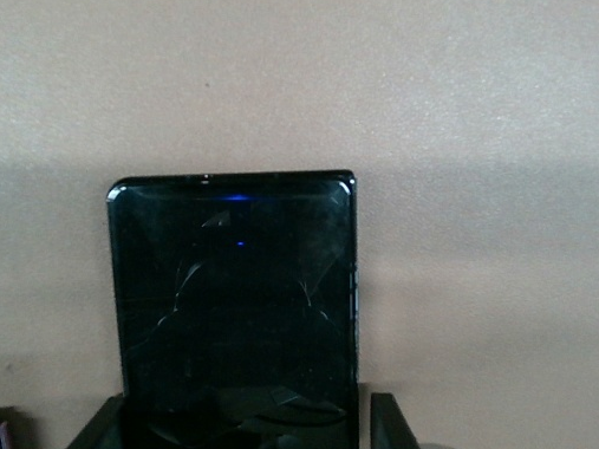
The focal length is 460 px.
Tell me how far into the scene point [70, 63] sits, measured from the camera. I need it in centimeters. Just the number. 13
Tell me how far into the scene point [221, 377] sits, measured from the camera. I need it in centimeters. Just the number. 13
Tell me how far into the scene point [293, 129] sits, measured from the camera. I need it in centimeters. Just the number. 14
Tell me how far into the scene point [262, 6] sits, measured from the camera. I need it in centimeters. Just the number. 13
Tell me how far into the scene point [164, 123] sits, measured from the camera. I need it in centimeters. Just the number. 13
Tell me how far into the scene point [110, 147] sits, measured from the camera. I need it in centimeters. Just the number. 13
